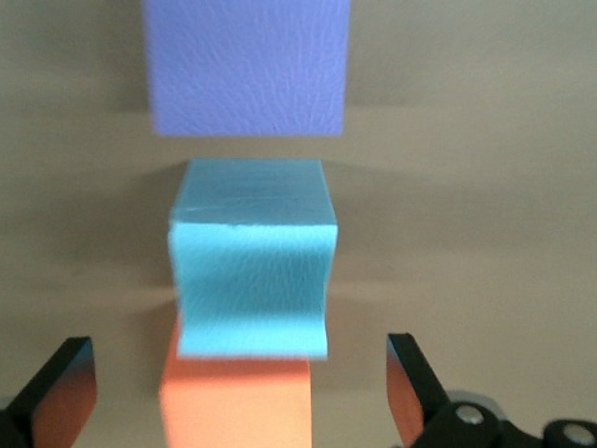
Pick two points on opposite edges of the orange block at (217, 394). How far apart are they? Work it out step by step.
Actual size ≈ 6.2 cm
Edge pixels: (159, 394), (311, 394)
Apparent size = 311 - 159 = 152 px
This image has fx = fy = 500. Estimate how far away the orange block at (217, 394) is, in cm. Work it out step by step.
Distance from the camera = focal length · actual size / apparent size = 500 · 6.2 / 152 = 20.4 cm
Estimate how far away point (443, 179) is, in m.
0.23
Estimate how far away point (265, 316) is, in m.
0.18
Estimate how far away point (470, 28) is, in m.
0.20
